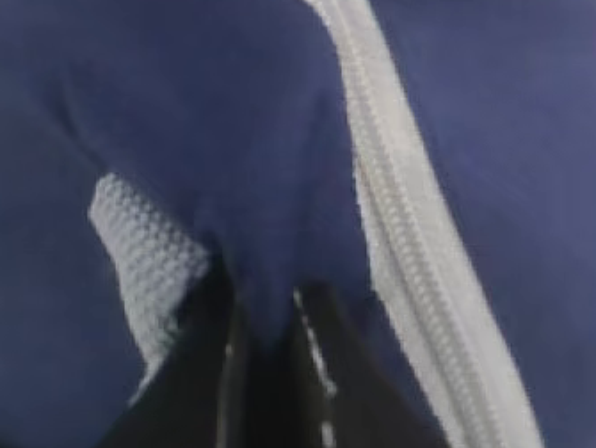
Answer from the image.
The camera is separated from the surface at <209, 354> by 96 mm.
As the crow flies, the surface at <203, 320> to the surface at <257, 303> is 7 mm.
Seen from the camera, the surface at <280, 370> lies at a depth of 107 mm.
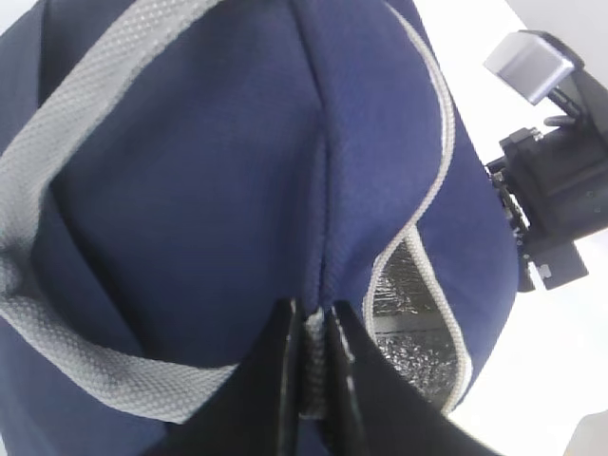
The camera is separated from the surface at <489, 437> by 366 mm.
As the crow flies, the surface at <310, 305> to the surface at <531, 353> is 396 mm.
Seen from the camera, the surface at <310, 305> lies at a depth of 106 mm.
